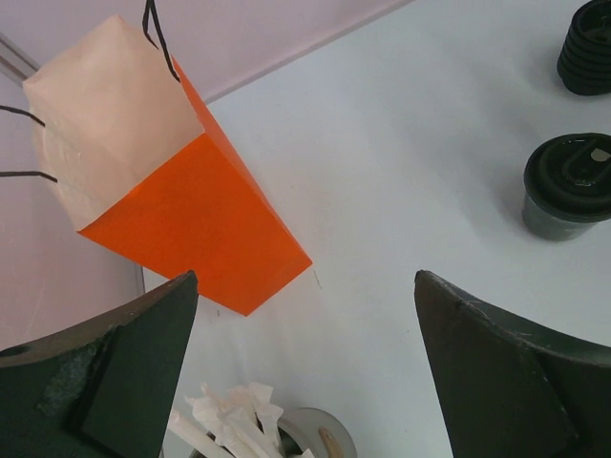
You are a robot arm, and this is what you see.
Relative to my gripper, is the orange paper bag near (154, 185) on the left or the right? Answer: Left.
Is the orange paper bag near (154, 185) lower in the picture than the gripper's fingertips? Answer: No.
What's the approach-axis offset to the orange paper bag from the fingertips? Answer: About 10.2 cm.
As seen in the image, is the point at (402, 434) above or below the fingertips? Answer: Below.
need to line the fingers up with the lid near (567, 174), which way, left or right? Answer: Right.
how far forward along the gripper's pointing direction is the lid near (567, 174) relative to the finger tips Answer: About 16.3 cm.
